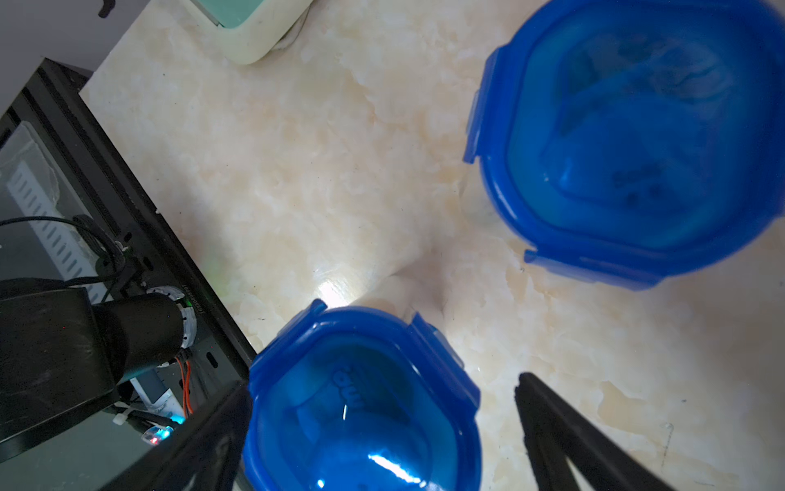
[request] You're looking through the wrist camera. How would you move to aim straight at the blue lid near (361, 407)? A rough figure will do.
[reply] Left 8mm / down 1mm.
